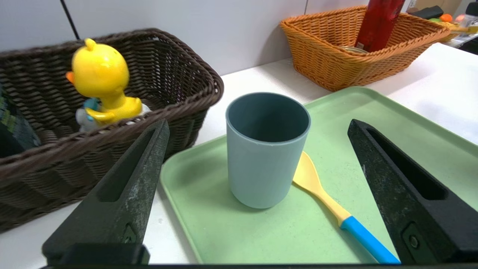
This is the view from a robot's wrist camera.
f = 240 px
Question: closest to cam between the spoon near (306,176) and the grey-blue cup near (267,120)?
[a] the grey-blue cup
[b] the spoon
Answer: [a] the grey-blue cup

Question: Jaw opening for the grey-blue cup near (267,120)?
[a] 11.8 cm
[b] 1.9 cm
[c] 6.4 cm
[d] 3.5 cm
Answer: [c] 6.4 cm

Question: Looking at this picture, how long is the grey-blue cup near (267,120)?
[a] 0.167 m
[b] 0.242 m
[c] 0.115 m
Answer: [c] 0.115 m

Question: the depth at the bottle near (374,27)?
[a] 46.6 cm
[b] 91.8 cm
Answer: [a] 46.6 cm

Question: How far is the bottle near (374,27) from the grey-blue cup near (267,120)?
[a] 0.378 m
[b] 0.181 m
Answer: [a] 0.378 m

